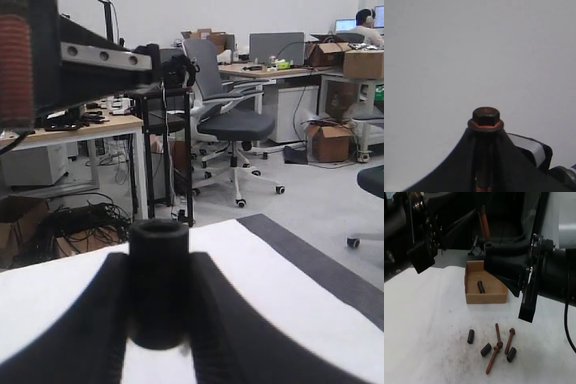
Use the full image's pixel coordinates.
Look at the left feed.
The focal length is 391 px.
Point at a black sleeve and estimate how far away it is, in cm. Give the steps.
Pixel: (159, 279)
Edge pixels: (159, 219), (159, 350)
Size in pixels = 350 - 219 = 131 px
True size ≈ 3.5 cm
Distance = focal length · true size / size in pixels = 391 · 3.5 / 131 = 10.4 cm
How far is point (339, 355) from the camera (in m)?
0.502
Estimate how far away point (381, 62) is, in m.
2.941
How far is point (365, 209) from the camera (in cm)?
250.3
